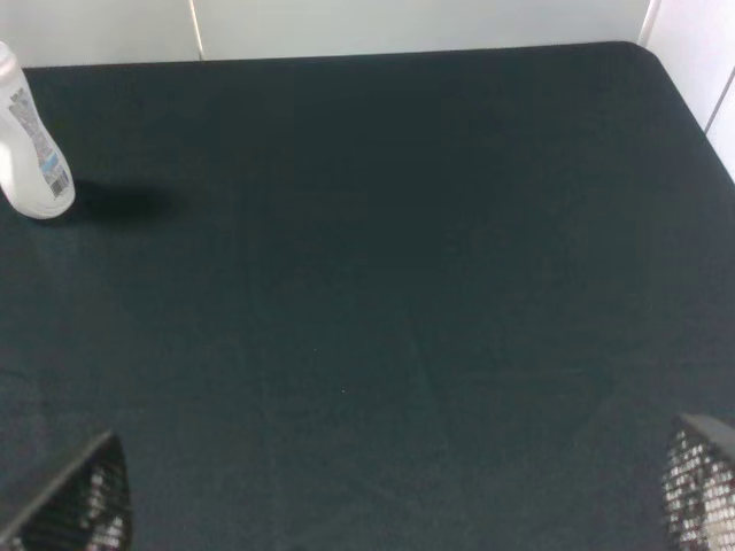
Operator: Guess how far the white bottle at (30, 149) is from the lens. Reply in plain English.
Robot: Around 18 inches.
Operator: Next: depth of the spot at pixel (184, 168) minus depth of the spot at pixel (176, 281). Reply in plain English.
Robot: By about 3 inches.
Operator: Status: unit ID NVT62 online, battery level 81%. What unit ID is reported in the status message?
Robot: The reported unit ID is NVT62.
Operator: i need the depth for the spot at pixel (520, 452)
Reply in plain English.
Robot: Around 15 inches.
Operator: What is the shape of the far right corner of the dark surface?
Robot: The far right corner is rounded.
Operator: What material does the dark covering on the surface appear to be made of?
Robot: It appears to be made of woven fabric.
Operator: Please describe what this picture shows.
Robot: The picture shows a largely empty surface covered in dark fabric, with a white container partly visible at the left edge, pale panels behind, and two textured gripper fingers at the lower corners.
